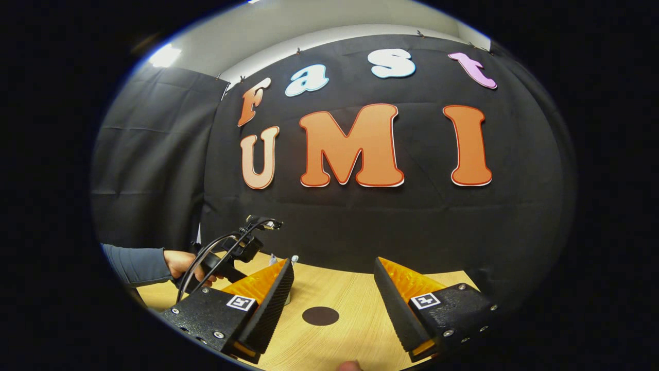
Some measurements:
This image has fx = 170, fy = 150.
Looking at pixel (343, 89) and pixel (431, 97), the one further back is pixel (343, 89).
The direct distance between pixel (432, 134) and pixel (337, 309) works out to 0.627 metres.
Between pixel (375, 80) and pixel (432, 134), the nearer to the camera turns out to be pixel (432, 134).
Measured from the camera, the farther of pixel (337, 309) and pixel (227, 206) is pixel (227, 206).
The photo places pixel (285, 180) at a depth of 0.639 metres.
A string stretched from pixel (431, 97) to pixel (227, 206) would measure 1.111 metres.
